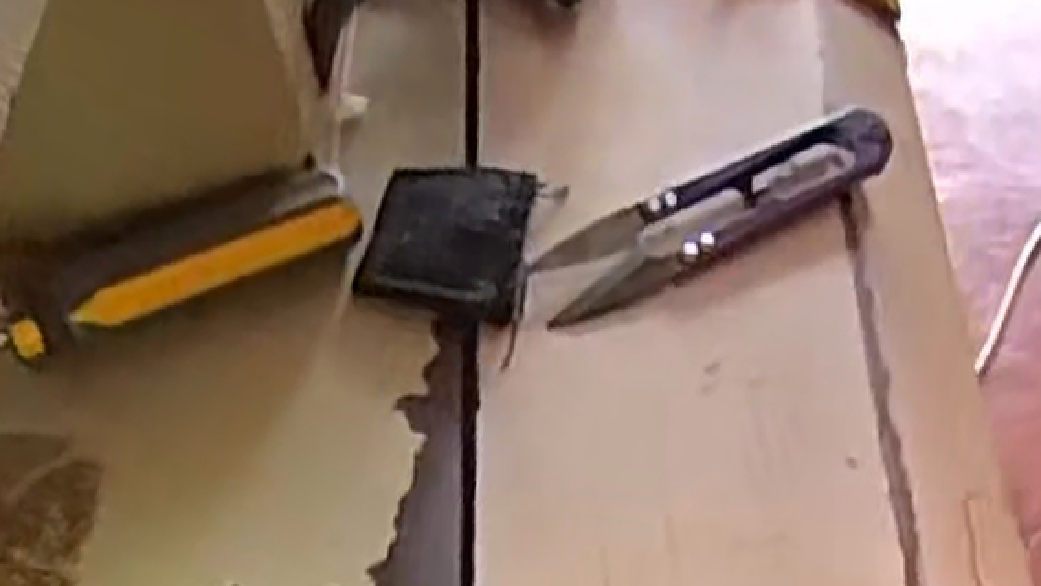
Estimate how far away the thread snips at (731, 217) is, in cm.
36.9
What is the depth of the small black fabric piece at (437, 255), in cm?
36.4
